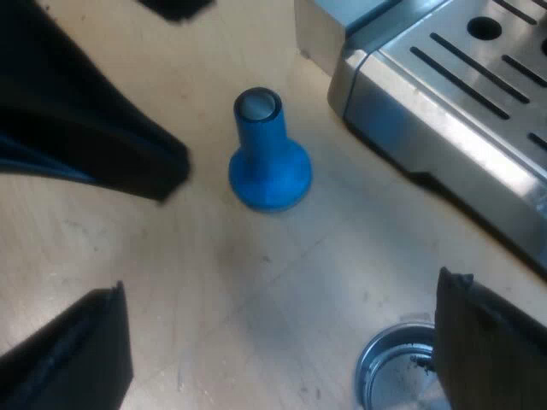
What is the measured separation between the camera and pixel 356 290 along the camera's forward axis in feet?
0.92

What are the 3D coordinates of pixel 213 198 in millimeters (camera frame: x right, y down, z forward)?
(-41, -10, 316)

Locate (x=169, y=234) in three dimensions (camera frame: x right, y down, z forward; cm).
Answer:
(-6.5, 1.2, 30.6)

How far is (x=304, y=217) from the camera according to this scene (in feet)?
1.00

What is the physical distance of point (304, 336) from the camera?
0.890 feet

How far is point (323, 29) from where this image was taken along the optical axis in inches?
12.94

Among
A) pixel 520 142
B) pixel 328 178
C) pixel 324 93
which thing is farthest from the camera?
pixel 324 93

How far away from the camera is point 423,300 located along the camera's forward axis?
0.28m

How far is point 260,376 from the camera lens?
0.864 ft

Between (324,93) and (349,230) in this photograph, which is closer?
(349,230)

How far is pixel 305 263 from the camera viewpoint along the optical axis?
29.1 centimetres

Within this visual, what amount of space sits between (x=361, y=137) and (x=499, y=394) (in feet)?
0.84

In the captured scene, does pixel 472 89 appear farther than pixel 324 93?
No

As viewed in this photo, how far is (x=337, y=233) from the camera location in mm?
299

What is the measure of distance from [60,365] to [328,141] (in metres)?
0.27

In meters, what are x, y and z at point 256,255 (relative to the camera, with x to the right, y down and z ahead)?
(-0.014, 0.024, 0.295)

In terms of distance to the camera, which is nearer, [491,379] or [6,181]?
[491,379]

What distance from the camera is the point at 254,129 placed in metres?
0.26

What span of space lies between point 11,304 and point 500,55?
0.30 metres

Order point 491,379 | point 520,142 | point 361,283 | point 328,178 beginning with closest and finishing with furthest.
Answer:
point 491,379
point 520,142
point 361,283
point 328,178

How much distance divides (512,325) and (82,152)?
119 millimetres

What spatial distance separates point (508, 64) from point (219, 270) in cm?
18.9
